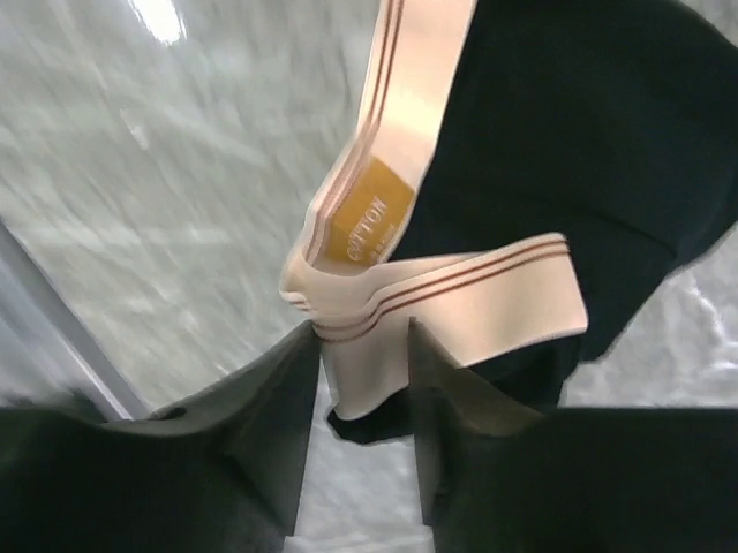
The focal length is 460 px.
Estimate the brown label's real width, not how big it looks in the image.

Approximately 22 millimeters.

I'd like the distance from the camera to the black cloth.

Approximately 193 millimeters.

